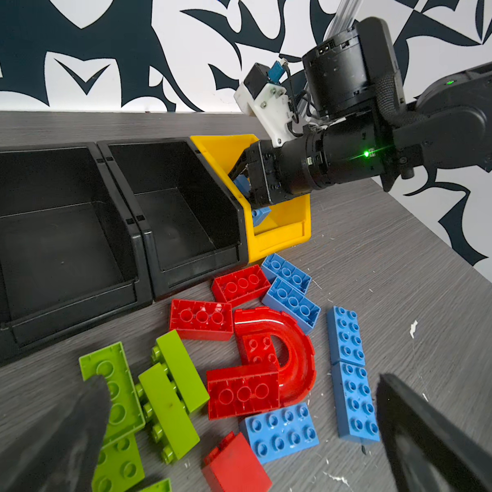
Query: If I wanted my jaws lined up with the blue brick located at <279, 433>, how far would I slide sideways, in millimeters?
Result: Right 38 millimeters
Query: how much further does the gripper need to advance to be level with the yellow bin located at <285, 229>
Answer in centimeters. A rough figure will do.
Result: 28 centimeters
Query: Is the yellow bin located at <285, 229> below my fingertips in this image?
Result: No
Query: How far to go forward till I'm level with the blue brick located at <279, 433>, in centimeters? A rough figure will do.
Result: 8 centimeters
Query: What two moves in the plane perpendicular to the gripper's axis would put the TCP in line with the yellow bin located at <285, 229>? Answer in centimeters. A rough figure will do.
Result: Right 7 centimeters, down 8 centimeters
